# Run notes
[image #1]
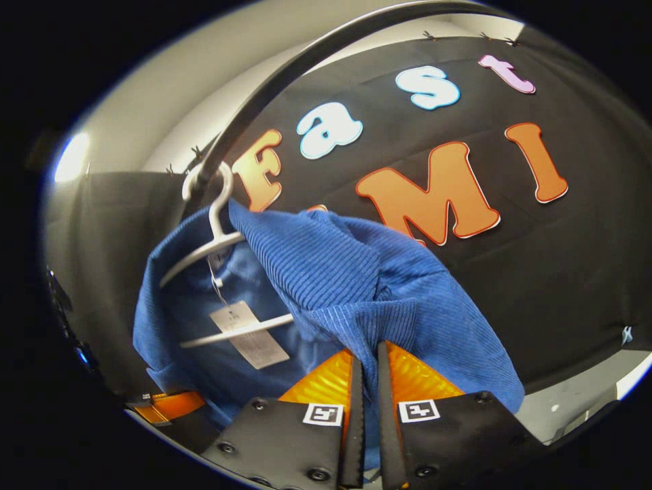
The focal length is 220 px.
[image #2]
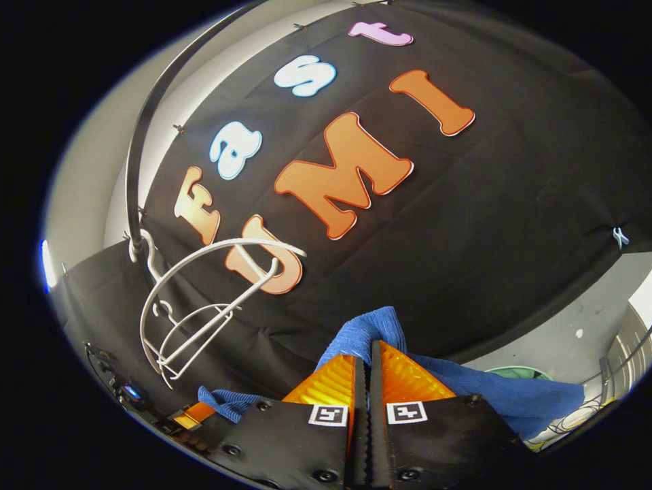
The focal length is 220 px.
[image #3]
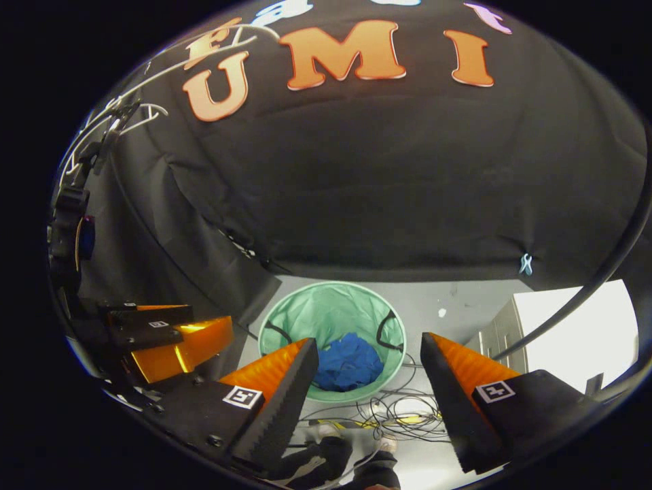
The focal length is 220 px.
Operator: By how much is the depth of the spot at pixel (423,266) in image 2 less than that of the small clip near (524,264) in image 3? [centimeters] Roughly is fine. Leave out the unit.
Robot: 13
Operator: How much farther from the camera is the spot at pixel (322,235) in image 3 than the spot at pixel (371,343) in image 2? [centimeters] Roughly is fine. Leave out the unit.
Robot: 91
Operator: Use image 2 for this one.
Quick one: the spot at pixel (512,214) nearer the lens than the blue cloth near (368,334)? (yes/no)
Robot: No.
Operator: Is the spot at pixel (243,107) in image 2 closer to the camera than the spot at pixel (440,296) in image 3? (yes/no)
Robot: Yes.
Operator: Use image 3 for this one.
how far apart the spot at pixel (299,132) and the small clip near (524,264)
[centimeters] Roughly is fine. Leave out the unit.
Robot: 135
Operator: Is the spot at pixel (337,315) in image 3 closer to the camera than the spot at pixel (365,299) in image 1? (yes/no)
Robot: No.
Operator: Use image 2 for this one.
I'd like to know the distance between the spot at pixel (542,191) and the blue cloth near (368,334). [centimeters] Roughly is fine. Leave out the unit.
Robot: 86
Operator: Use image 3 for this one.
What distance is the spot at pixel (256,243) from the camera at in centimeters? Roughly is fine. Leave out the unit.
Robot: 118
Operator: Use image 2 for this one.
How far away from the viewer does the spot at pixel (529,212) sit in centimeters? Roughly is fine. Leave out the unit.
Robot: 51
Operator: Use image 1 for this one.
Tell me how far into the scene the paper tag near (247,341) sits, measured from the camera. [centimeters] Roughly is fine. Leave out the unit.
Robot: 20
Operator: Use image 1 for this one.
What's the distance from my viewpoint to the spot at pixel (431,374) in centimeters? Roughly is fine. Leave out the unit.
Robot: 8
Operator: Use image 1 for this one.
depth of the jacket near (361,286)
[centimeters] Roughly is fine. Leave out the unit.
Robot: 15
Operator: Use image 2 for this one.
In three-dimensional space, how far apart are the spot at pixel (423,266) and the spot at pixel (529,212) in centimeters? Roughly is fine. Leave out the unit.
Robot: 48
